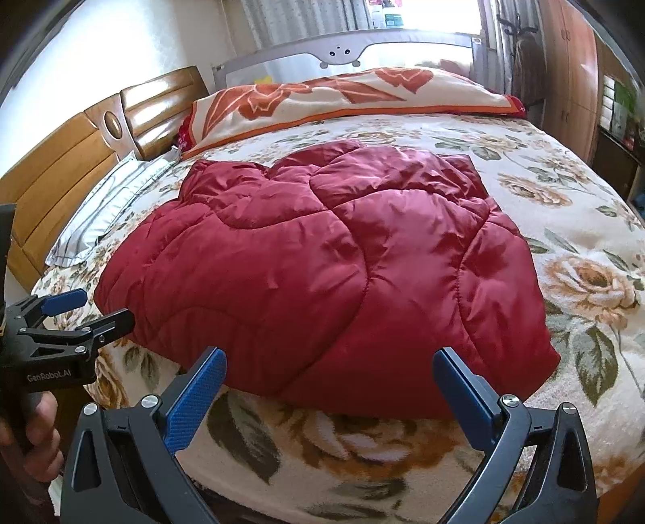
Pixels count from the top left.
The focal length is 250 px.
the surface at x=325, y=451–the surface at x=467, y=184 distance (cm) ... 28.5
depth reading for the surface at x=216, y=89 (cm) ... 131.0
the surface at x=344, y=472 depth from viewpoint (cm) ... 13.5
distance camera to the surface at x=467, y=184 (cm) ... 22.7
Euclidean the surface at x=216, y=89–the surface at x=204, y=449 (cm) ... 205.5
